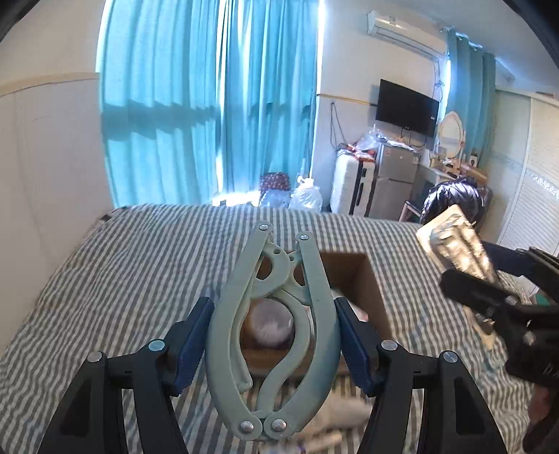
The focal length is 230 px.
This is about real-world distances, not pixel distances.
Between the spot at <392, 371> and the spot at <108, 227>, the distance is 0.7 m.
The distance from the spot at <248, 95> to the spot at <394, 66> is 1.5 m.
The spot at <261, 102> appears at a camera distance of 2.0 m.
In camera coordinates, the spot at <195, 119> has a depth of 1.4 m.
